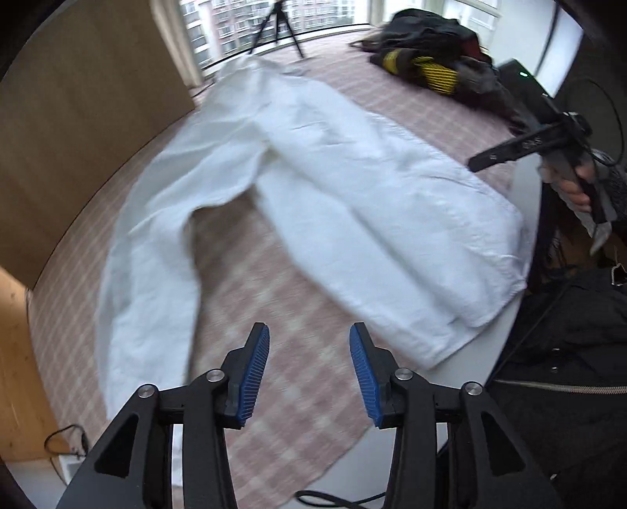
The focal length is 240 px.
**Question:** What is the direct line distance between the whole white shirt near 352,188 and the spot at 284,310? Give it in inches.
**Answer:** about 5.6 inches

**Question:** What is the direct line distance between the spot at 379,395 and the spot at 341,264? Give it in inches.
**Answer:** about 6.6 inches

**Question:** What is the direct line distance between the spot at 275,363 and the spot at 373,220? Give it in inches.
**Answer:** about 6.6 inches

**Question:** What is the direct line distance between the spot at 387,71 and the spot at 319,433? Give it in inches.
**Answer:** about 26.9 inches

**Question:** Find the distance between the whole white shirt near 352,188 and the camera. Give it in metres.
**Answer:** about 0.240 metres

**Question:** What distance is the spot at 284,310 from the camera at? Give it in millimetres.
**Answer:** about 223 millimetres

